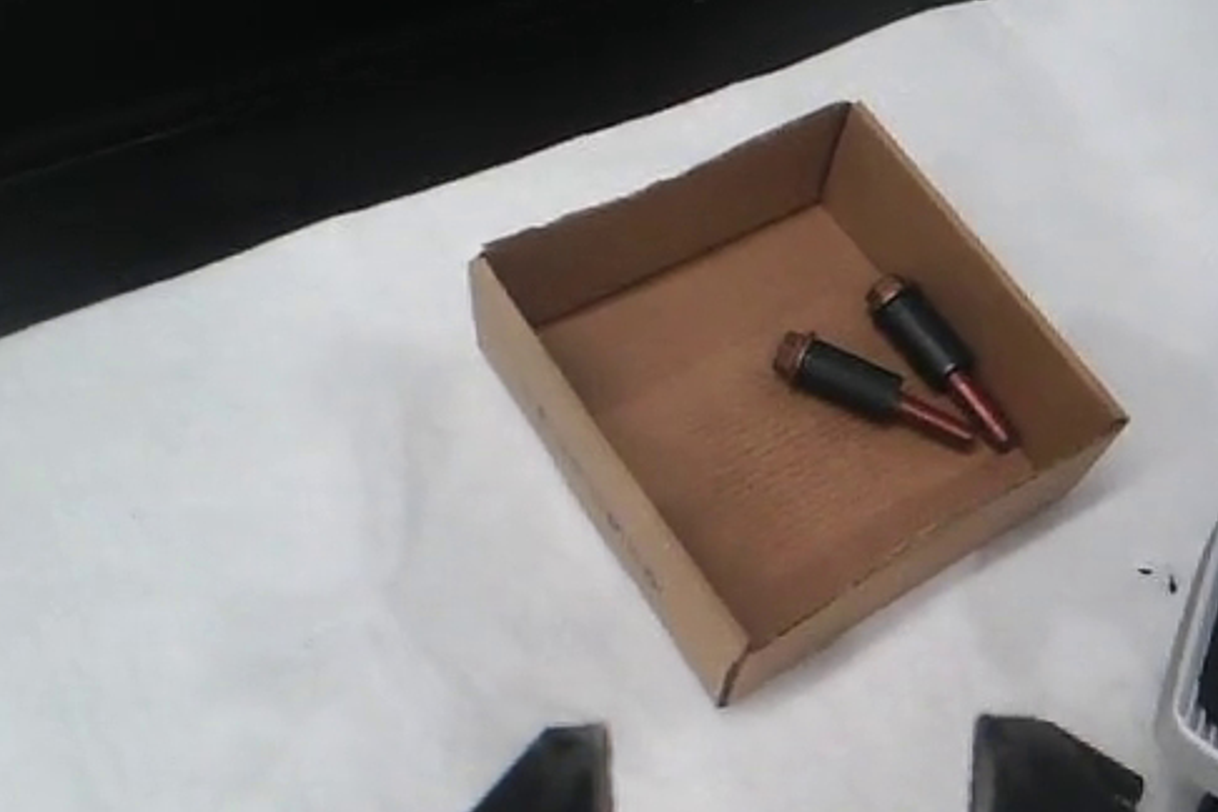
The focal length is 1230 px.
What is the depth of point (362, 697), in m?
0.358
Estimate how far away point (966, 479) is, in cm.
42.2
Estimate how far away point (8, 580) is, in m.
0.357
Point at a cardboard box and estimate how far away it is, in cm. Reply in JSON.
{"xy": [768, 515], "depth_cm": 40.5}
